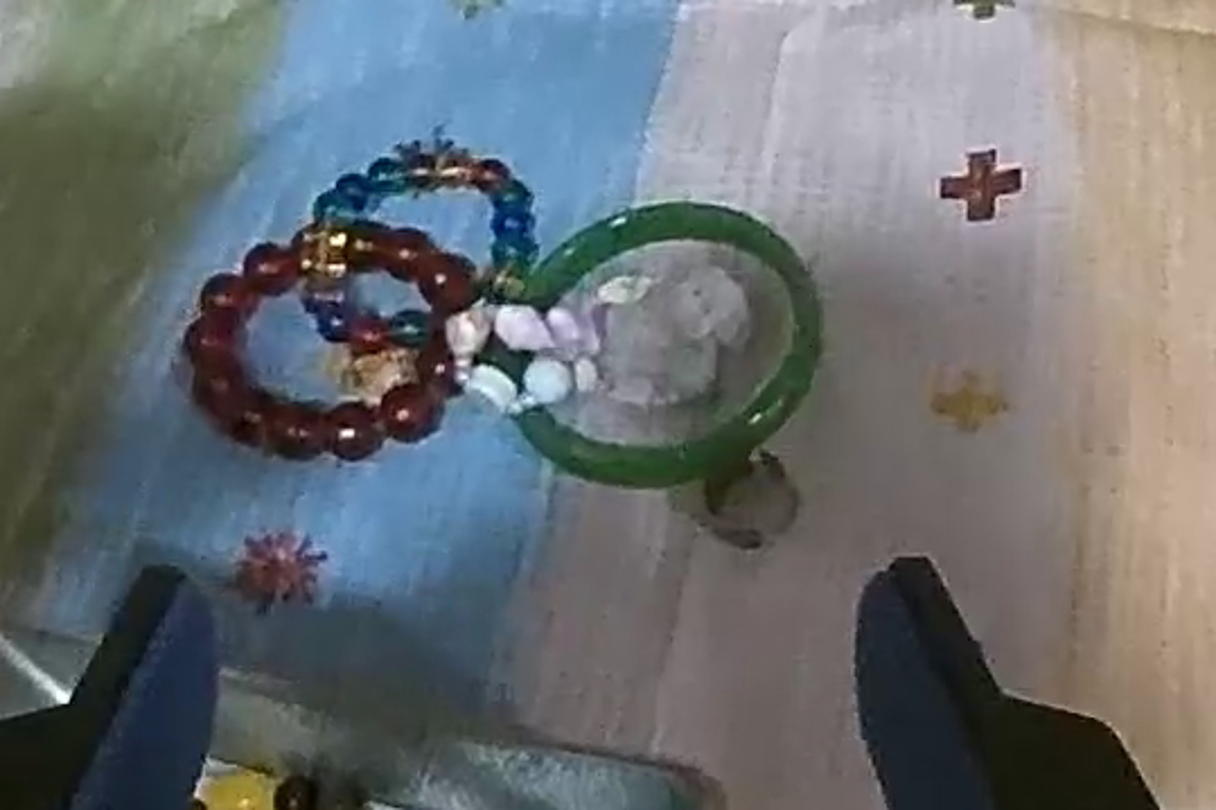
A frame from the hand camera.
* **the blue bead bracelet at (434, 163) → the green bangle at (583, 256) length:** 53 mm
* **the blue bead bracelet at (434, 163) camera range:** 357 mm
